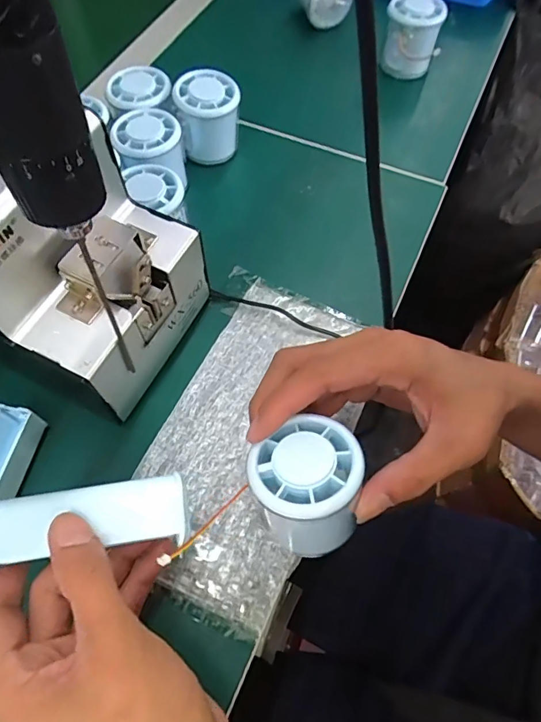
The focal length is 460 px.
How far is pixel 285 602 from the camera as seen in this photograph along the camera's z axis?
11.58 inches

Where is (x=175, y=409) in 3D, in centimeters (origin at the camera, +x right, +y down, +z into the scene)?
(-6.7, 3.5, 32.9)

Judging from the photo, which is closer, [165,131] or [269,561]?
[269,561]

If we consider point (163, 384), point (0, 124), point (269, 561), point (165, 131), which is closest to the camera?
point (0, 124)

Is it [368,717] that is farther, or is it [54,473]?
[368,717]

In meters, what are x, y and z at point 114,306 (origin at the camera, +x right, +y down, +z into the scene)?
(-0.093, -0.032, 0.274)

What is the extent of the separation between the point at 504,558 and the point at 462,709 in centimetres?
13.9

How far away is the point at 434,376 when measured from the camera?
23.9 cm

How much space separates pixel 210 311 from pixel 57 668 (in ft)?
0.812

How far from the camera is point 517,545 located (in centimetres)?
44.3

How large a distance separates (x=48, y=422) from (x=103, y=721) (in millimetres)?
197

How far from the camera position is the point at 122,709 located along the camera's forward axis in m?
0.182

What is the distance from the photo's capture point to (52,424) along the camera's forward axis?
1.067 ft

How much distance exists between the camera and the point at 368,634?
1.545 feet

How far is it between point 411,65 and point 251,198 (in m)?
0.234

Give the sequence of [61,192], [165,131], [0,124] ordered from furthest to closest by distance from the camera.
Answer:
1. [165,131]
2. [61,192]
3. [0,124]

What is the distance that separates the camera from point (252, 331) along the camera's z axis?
0.360 m

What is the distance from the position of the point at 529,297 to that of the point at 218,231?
53.6cm

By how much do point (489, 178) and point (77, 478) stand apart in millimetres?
622

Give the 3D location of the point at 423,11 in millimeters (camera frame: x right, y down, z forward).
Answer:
(148, -338, 446)

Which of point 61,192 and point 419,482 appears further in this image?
point 419,482

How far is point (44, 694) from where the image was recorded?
189mm

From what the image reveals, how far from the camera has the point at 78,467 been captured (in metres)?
0.308
